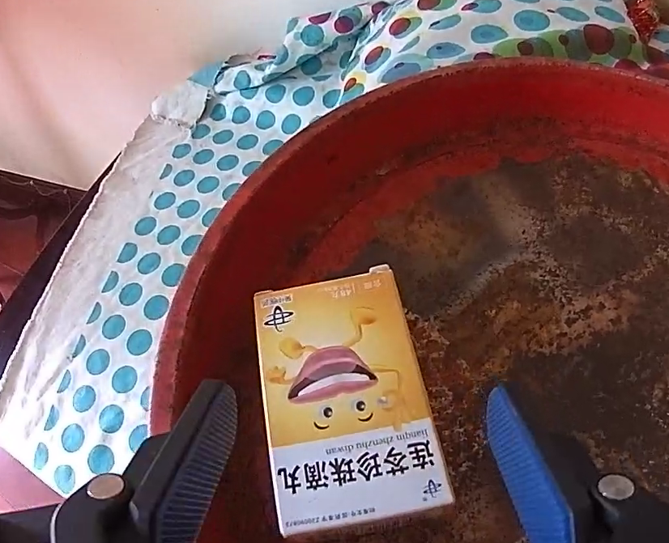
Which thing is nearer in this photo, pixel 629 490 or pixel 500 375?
pixel 629 490

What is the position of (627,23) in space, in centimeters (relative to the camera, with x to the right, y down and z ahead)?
(21.0, -17.9, 28.1)

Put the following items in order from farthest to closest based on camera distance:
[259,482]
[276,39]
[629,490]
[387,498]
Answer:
[276,39]
[259,482]
[387,498]
[629,490]

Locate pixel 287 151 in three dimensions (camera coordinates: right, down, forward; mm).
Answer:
(-21, -51, 209)

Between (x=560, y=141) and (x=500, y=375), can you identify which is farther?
(x=560, y=141)

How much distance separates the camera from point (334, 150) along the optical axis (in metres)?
0.224

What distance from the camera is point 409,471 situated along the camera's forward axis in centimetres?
13.4

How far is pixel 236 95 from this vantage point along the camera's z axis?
0.531 m

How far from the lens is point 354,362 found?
0.156 metres

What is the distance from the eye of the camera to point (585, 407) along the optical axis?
0.163m

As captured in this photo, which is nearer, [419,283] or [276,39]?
[419,283]

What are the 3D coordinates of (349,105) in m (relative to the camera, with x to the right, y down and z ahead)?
(0.007, -0.078, 0.224)

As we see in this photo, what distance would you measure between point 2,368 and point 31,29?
62.4 cm

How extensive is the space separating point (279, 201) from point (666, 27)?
1.176 feet

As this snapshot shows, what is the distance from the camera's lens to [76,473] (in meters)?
0.324

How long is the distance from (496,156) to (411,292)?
0.094 meters

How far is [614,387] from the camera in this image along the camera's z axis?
165mm

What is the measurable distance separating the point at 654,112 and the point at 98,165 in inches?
39.64

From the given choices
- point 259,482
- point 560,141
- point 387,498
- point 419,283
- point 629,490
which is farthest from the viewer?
point 560,141

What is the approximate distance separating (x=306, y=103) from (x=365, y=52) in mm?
161

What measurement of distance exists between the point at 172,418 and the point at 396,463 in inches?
2.72

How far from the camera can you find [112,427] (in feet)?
1.129

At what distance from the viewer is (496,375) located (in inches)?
6.99
